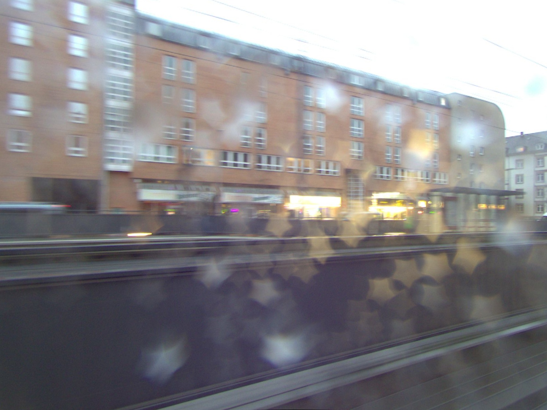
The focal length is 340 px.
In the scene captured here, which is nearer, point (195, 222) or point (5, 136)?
point (195, 222)

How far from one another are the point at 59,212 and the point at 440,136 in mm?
50832

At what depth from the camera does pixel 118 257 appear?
1020 cm

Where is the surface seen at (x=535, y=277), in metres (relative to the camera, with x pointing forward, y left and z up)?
(3.65, -3.00, -0.80)

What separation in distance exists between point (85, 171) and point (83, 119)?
4.33 meters

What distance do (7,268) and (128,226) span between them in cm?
516

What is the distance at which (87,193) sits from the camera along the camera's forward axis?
44.8 meters

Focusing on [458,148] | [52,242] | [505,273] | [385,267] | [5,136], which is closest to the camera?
[505,273]

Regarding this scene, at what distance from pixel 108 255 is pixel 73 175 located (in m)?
23.5

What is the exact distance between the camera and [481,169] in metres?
52.6

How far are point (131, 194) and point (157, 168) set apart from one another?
3.29 m

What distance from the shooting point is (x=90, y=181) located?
37.3 metres

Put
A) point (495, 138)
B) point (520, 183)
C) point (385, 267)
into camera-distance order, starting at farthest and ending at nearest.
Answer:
1. point (520, 183)
2. point (495, 138)
3. point (385, 267)

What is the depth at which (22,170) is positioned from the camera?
28.4 m

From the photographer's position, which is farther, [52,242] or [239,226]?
[239,226]

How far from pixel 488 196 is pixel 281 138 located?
72.0ft

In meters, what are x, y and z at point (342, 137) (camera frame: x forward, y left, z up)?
(41.79, -8.75, 8.10)

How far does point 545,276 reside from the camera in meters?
3.73

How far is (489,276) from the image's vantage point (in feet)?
10.7

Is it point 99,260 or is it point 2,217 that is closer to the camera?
point 99,260

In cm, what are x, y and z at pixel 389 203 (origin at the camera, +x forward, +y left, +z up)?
(4440, -1568, 18)

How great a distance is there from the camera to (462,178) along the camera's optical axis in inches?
1999

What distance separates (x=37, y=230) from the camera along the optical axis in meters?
11.3
